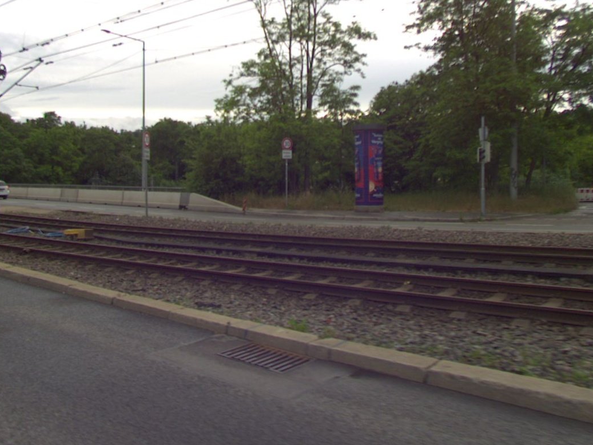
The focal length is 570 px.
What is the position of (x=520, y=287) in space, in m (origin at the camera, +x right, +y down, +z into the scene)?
(2.91, 0.82, 7.79)

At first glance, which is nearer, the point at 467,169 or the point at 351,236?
the point at 351,236

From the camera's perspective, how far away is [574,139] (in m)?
36.5

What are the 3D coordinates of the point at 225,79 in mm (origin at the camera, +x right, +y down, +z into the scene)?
(-4099, -7932, 32066)

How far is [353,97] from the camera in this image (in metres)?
38.2

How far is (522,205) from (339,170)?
11.6 meters

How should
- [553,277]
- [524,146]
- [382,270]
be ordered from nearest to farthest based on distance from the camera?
[553,277], [382,270], [524,146]

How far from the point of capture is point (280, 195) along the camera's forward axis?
3728 centimetres

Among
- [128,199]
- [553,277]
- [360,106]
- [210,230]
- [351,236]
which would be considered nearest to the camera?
[553,277]

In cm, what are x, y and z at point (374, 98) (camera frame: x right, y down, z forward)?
(579, -898, 4261)

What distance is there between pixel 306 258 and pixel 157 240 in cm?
529

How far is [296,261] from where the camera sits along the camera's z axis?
1096 cm

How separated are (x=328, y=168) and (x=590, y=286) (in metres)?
30.3

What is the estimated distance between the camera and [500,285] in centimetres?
792

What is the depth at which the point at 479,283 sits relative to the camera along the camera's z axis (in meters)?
8.05

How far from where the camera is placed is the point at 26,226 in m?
19.4

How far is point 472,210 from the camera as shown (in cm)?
3043

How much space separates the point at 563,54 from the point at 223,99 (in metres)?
20.5

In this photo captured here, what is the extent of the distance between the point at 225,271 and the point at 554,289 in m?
5.10

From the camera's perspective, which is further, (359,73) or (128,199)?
(128,199)

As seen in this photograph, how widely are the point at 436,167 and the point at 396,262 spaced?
26172 mm

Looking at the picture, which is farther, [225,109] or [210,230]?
[225,109]

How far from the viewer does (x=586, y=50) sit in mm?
34852
